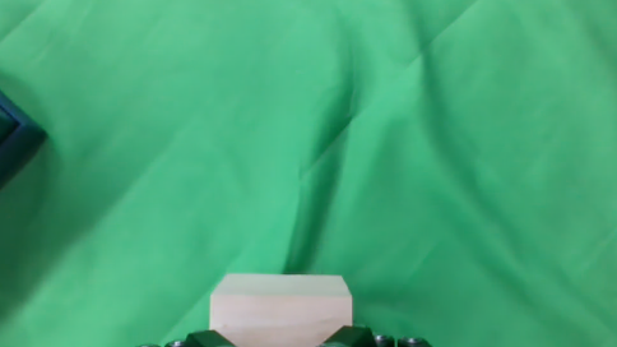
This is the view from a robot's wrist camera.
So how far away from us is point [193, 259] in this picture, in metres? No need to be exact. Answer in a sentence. Looking through the camera, point [193, 259] is about 0.32 m away.
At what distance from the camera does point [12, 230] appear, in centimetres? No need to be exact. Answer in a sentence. Point [12, 230] appears at a camera distance of 31 cm.
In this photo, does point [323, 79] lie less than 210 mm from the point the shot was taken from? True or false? false
